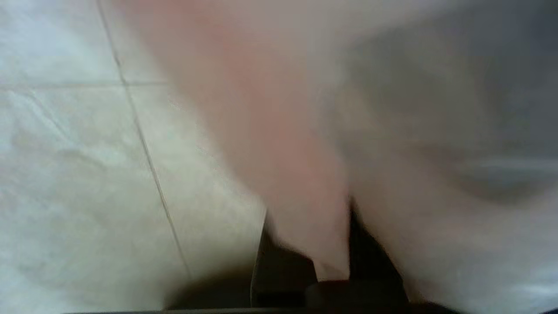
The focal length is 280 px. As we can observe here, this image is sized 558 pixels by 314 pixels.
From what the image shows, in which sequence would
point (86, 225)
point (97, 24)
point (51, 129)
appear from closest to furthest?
point (97, 24) → point (51, 129) → point (86, 225)

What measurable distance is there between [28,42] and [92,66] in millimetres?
50

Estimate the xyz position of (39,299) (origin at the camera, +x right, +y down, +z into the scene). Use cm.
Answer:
(-41.8, 24.2, 49.1)

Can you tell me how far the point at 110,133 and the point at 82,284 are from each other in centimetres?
33.1

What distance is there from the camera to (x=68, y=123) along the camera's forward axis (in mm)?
301

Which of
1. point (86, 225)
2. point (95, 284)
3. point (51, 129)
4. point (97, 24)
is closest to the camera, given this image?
point (97, 24)

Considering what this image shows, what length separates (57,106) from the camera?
288mm

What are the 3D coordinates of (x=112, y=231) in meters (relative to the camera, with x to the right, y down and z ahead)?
(-0.245, 0.103, 0.412)

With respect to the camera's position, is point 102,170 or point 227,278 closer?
point 102,170

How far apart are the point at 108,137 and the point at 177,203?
0.408ft

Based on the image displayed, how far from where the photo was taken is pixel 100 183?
1.170ft

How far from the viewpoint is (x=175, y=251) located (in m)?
0.458

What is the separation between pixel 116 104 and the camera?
29.6cm

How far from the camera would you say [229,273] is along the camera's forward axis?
20.22 inches

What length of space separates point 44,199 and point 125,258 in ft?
0.503

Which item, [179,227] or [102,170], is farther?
[179,227]

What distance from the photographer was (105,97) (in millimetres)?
290

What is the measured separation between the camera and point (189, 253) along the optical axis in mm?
466

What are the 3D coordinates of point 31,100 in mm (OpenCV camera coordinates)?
(-249, -60, 281)

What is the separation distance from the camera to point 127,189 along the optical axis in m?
0.368

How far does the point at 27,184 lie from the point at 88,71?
0.183 metres
